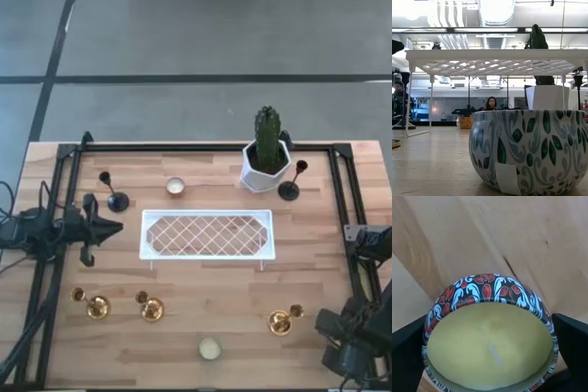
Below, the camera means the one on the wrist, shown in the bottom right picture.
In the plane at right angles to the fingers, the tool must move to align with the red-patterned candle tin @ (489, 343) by 0 cm left and 1 cm down.
